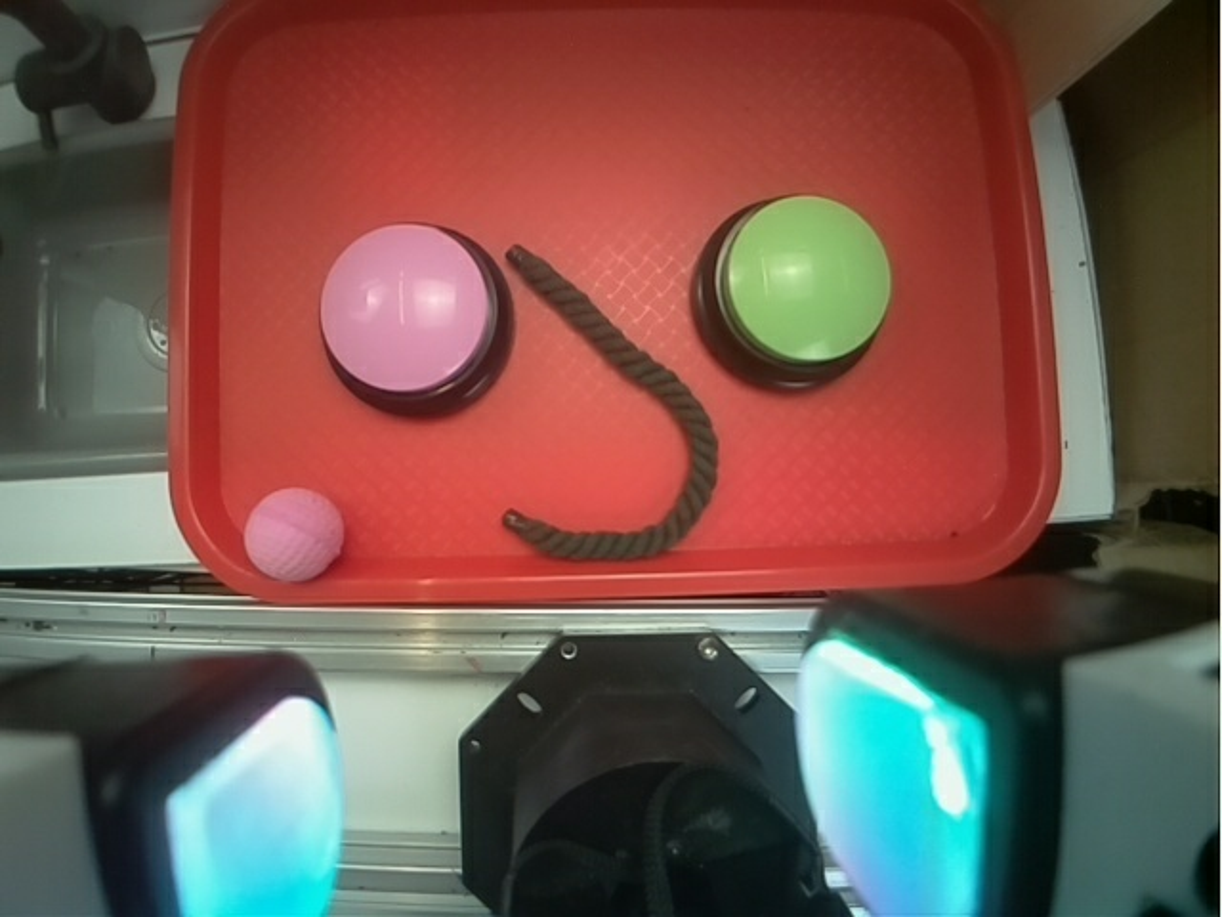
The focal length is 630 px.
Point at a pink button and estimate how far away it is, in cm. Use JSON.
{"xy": [405, 308], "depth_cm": 26.2}
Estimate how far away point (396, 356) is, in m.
0.263
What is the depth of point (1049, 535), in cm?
31.0
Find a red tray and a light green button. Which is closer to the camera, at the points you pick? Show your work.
Red tray: pixel (613, 117), depth ≈ 30.3 cm
Light green button: pixel (802, 279), depth ≈ 26.4 cm
Compare the depths: 26.4 < 30.3
Closer to the camera: light green button
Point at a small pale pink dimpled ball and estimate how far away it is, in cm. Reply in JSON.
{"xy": [294, 533], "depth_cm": 26.7}
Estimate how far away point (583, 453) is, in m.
0.295
